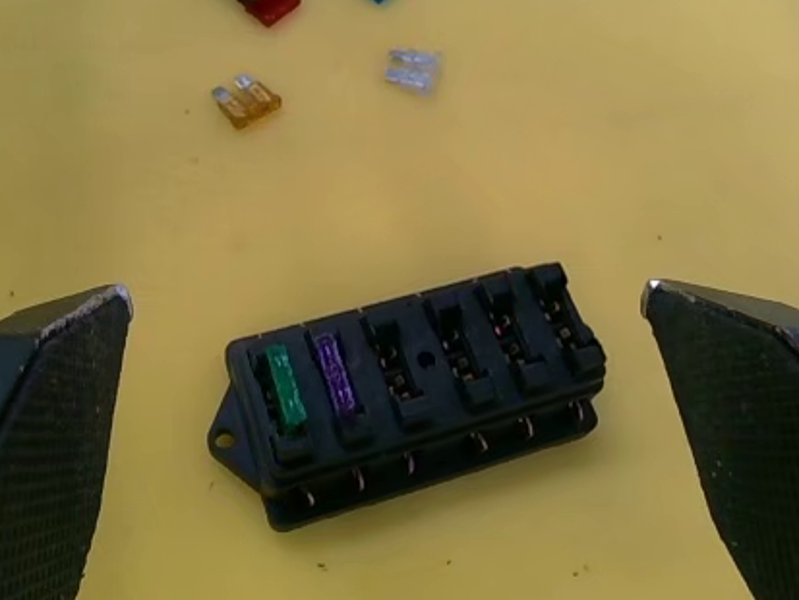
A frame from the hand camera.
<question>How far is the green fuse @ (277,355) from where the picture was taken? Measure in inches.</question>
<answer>7.0 inches</answer>
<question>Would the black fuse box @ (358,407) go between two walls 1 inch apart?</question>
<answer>no</answer>
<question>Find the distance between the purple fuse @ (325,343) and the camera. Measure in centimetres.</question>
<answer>18.1 centimetres</answer>
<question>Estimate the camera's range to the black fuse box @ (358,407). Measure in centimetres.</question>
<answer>17.7 centimetres</answer>
